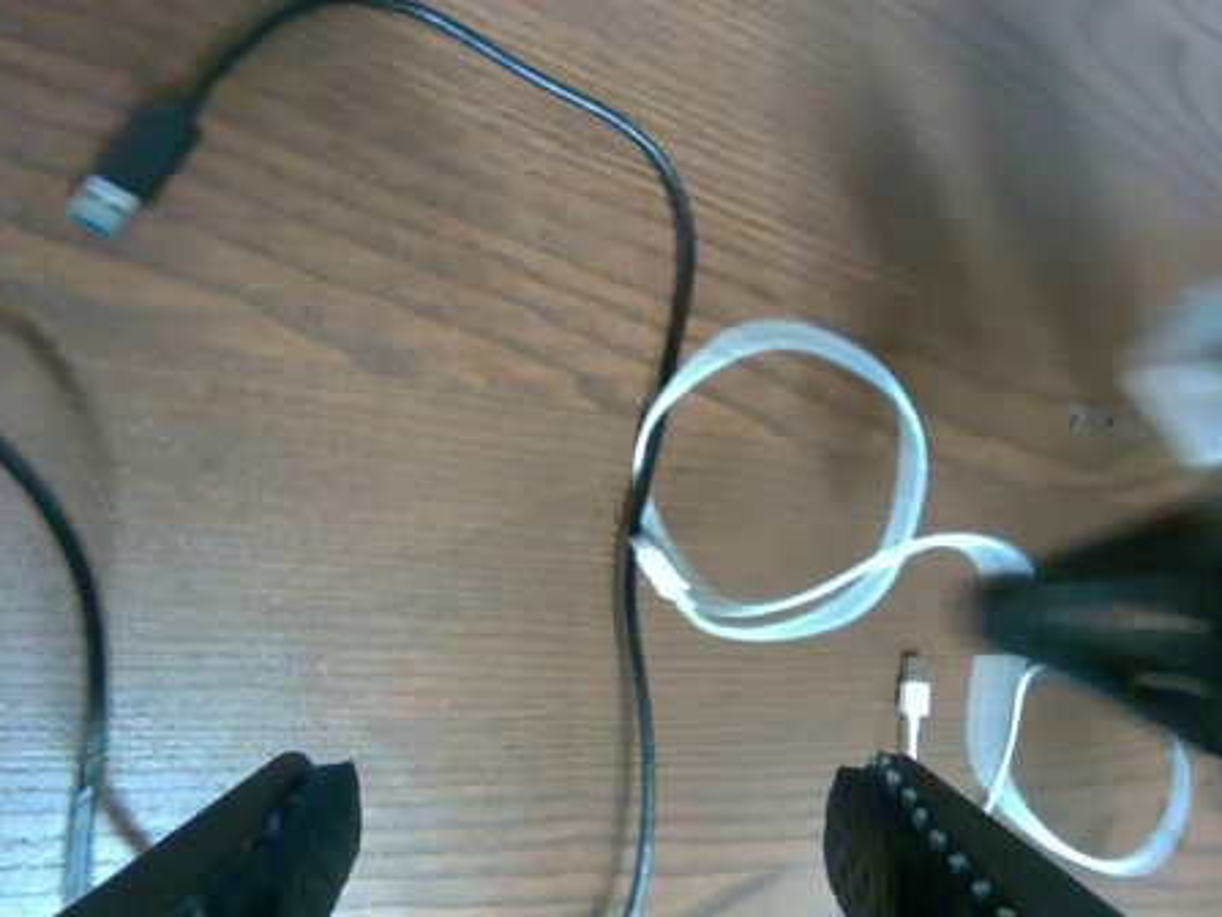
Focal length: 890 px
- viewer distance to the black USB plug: 242 millimeters
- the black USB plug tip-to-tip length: 45 millimeters
